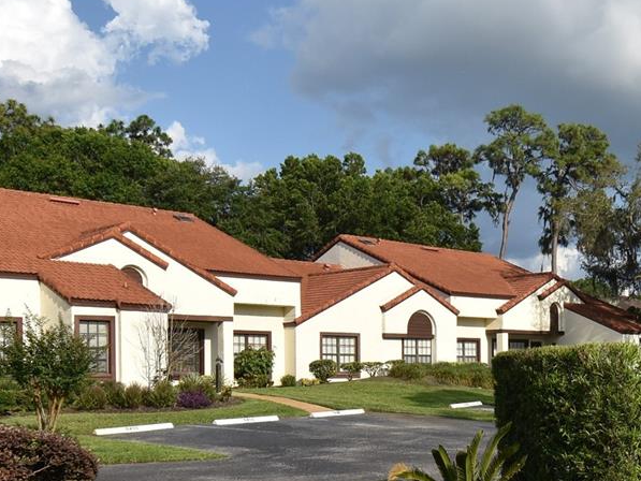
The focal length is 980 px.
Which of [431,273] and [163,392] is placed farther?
[431,273]

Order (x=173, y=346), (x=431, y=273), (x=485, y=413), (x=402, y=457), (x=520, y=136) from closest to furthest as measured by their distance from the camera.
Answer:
(x=402, y=457) < (x=485, y=413) < (x=173, y=346) < (x=431, y=273) < (x=520, y=136)

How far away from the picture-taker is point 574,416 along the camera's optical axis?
8.67 m

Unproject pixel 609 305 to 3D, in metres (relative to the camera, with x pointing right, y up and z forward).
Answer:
(14.91, -3.35, 51.16)

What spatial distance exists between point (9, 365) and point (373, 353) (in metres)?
22.2

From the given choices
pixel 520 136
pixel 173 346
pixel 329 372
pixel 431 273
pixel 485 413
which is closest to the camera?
pixel 485 413

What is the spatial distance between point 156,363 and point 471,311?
18.8m

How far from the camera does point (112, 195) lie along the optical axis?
54320mm

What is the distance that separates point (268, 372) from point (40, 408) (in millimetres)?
17839

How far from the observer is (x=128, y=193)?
54648 mm

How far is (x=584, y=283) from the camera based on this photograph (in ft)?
246

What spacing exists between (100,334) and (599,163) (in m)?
45.6

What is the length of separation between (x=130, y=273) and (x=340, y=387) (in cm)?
815

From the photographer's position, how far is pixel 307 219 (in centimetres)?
5855

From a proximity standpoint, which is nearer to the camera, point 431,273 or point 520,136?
point 431,273

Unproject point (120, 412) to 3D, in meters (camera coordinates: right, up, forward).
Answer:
(-5.28, -4.55, 25.94)

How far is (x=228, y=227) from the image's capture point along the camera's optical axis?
2182 inches

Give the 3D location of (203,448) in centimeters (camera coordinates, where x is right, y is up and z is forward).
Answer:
(-227, -402, 1905)

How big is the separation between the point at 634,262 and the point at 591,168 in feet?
76.6

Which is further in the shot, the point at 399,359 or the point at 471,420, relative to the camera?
the point at 399,359

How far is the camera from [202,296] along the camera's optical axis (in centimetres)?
3426

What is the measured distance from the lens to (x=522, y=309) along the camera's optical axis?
46863 mm

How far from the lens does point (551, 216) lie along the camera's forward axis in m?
67.0
